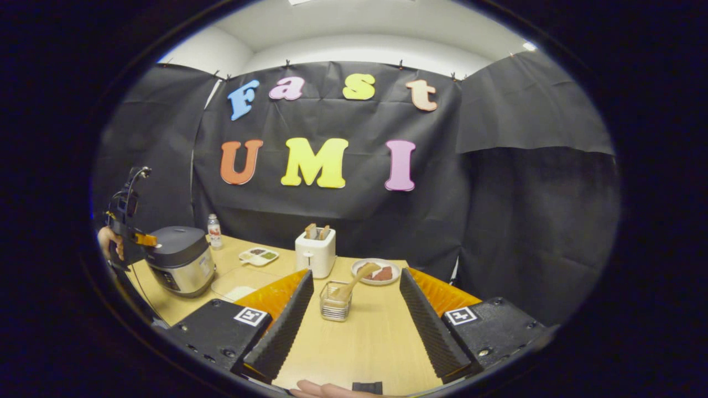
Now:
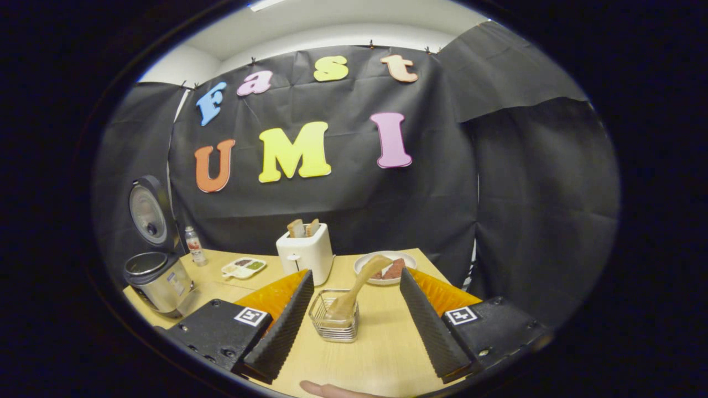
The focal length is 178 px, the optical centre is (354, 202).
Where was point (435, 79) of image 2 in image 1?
[454, 108]
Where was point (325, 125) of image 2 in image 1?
[346, 143]
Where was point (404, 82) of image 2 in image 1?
[423, 110]
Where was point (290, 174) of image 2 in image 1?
[309, 182]
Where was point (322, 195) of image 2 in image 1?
[334, 204]
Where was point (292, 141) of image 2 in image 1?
[315, 153]
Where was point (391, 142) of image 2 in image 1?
[399, 168]
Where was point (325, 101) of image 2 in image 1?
[349, 120]
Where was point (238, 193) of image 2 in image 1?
[259, 190]
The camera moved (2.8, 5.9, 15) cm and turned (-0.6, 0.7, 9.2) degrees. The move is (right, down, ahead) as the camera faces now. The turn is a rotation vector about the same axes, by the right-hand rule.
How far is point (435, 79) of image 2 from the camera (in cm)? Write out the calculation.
Match in image 1: (454, 108)
Lens distortion: too large to triangulate
Estimated depth ≈ 74.2 cm
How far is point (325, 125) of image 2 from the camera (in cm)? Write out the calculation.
Match in image 1: (346, 143)
Lens distortion: too large to triangulate
Estimated depth ≈ 80.0 cm
